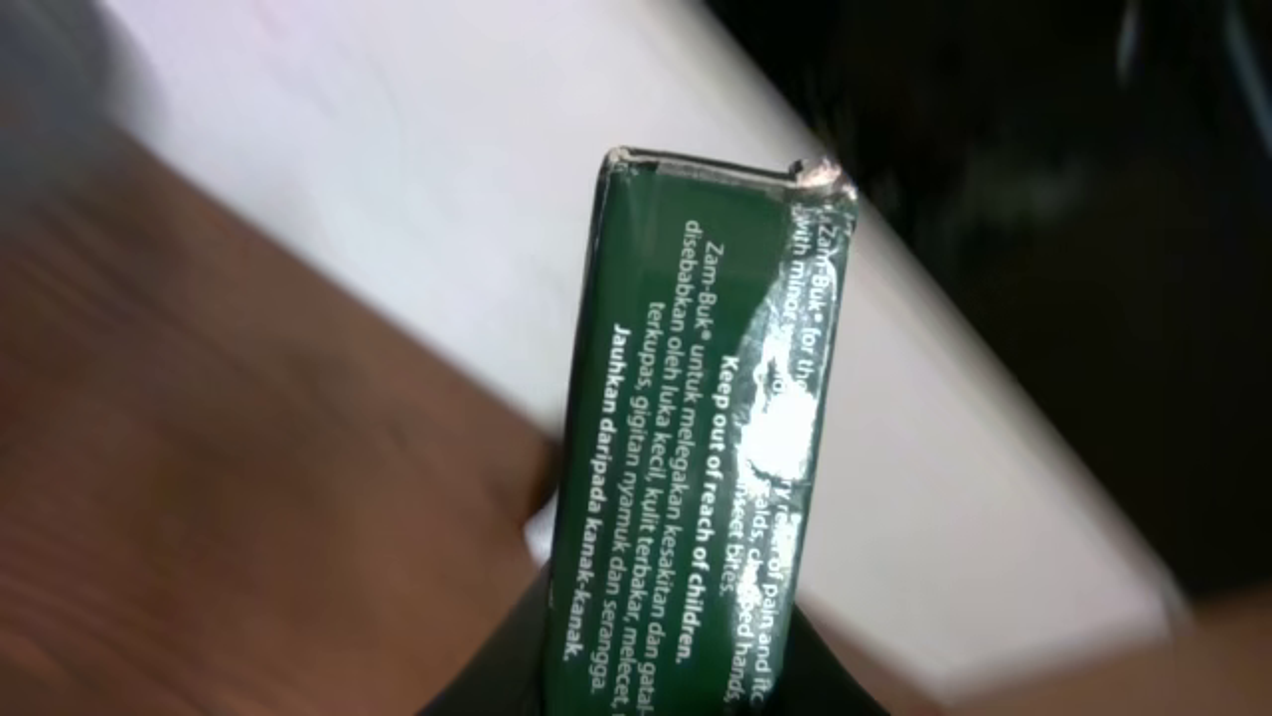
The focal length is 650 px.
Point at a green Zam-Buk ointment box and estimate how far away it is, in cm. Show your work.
Location: (718, 255)
Edges: (567, 422), (815, 456)
Size in pixels = √((815 - 567)² + (456 - 422)²) = 250 px
Physical size ≈ 2.6 cm
Depth = focal length × physical size / size in pixels = 650 × 2.6 / 250 = 6.8 cm
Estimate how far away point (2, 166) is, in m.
0.418
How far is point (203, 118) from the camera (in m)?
0.495
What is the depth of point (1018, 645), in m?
0.998
